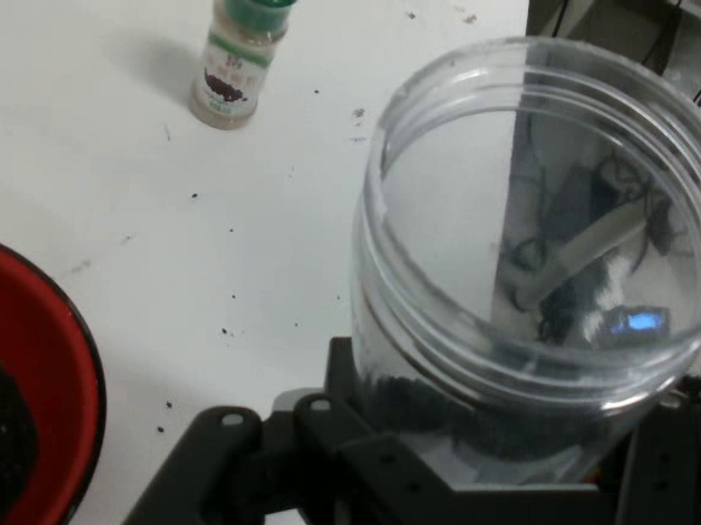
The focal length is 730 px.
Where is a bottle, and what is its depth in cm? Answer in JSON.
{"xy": [247, 33], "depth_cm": 35.6}
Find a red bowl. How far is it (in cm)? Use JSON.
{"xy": [12, 308], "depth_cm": 30.6}
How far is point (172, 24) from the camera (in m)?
0.441
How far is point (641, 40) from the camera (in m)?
1.491
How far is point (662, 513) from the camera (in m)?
0.106
